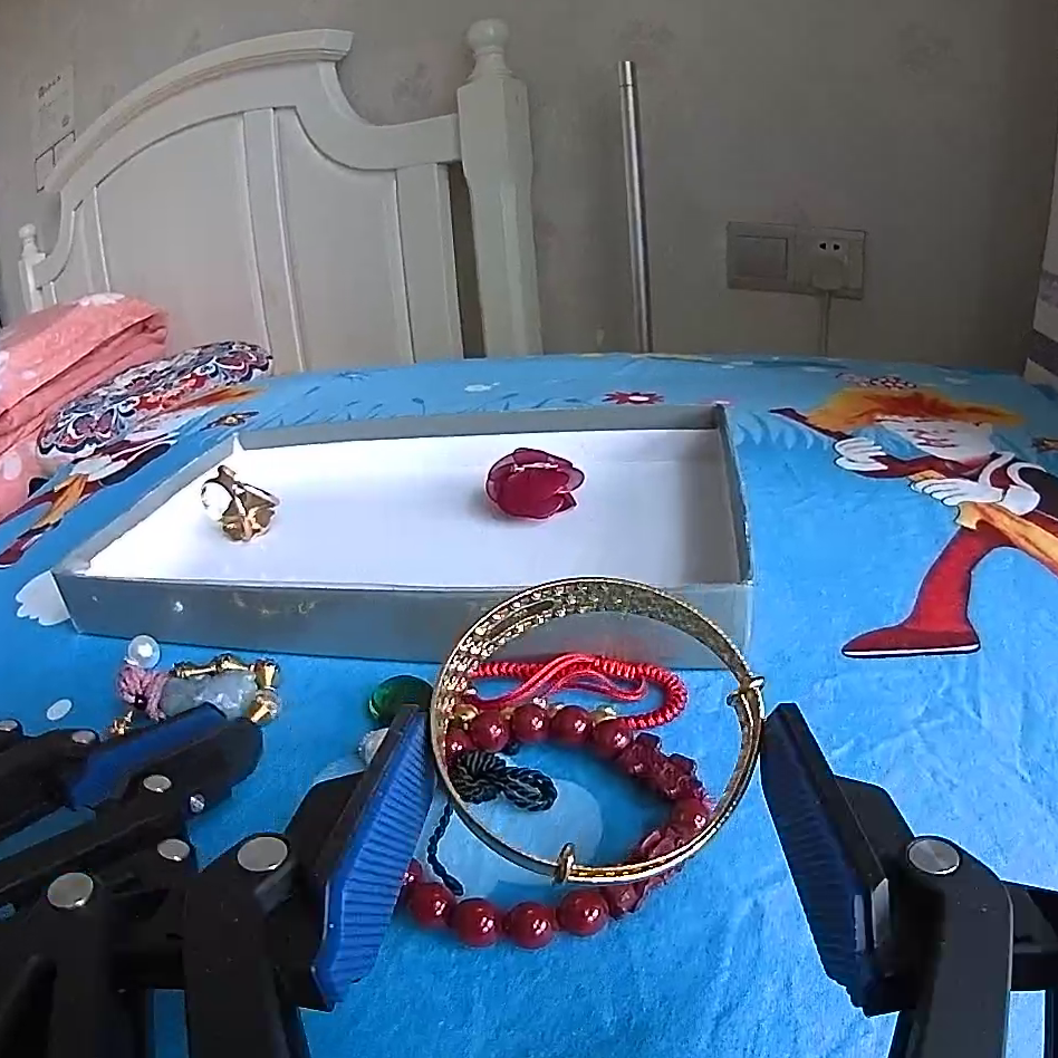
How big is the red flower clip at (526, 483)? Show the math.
Actual size ≈ 4.1 cm
Edges: (489, 471), (574, 500)
Size in pixels = √((574 − 489)² + (500 − 471)²) = 90 px
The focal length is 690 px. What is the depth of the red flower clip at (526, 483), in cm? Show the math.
Distance from the camera = focal length × actual size ÷ size in pixels = 690 × 4.1 ÷ 90 = 31.4 cm
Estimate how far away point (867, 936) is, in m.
0.066
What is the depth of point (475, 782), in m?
0.171
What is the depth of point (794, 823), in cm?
9.6
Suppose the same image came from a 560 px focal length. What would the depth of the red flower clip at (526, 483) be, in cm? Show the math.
Distance from the camera = focal length × actual size ÷ size in pixels = 560 × 4.1 ÷ 90 = 25.5 cm
